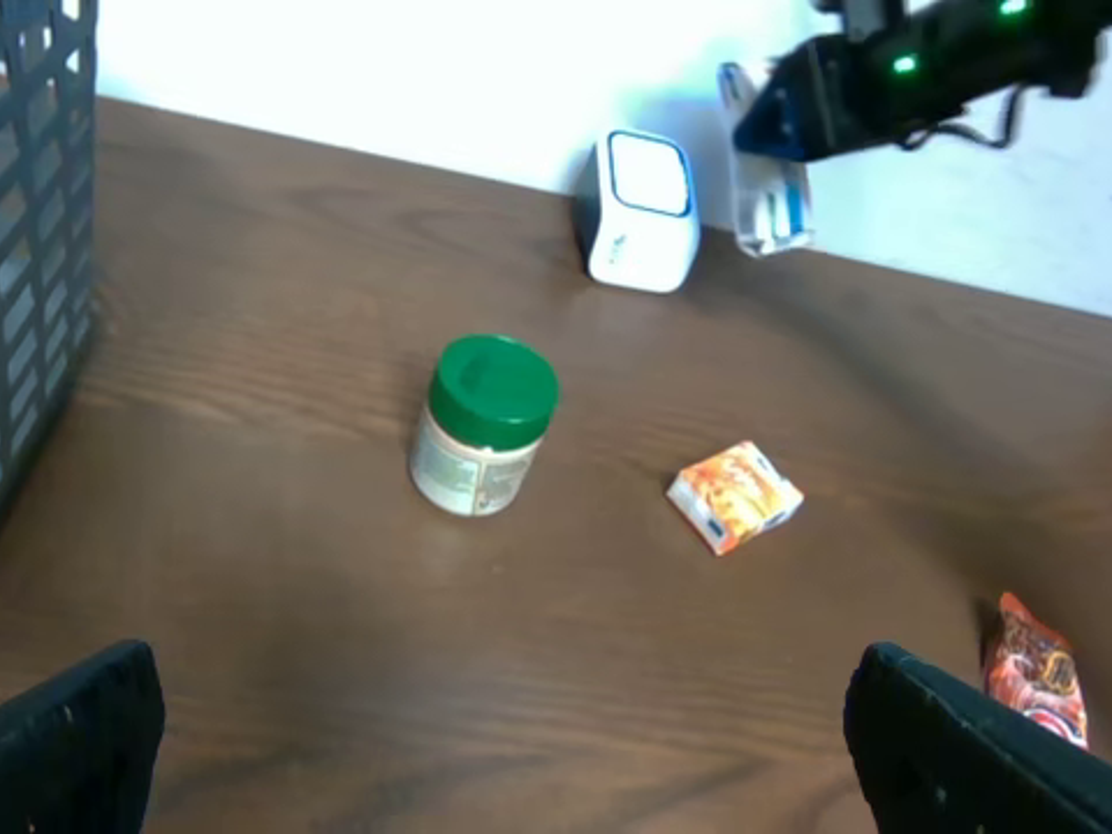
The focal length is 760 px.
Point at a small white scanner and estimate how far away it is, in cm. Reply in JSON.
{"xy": [635, 207], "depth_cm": 59.4}
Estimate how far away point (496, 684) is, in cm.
36.5
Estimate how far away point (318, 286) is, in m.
0.526
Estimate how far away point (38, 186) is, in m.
0.277
